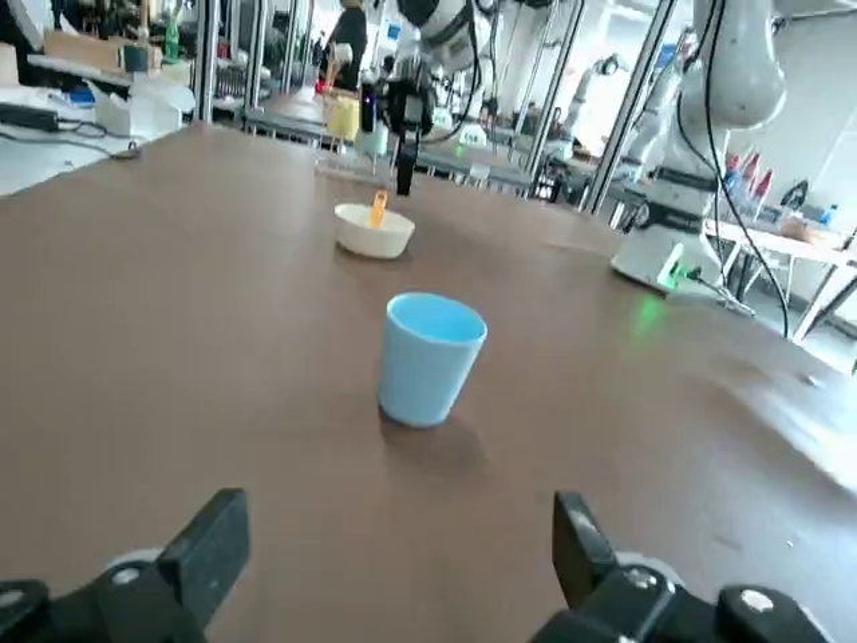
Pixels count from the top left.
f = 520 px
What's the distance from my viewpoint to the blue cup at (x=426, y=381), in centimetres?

37.2 centimetres

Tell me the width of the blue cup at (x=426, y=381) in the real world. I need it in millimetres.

63 millimetres

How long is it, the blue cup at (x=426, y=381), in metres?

0.105 metres

